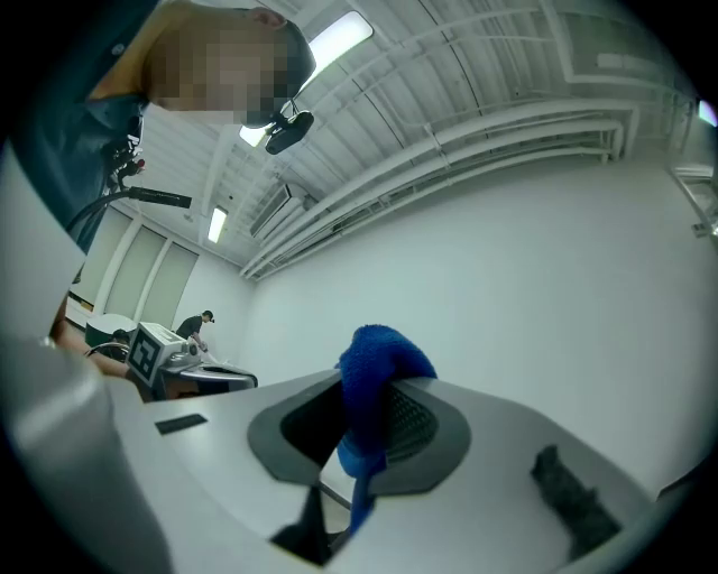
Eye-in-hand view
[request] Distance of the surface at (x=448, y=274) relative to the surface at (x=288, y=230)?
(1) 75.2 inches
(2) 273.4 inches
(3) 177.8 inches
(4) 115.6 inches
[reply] 1
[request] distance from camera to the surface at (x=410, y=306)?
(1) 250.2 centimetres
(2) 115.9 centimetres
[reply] 2
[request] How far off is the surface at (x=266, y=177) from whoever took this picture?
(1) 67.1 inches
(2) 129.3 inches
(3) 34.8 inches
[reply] 1
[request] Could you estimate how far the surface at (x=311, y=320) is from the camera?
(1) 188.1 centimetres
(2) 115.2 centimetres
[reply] 1
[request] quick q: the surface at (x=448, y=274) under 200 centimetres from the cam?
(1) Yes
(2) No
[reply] 1
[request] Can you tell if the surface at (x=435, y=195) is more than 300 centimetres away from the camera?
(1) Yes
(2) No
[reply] 2
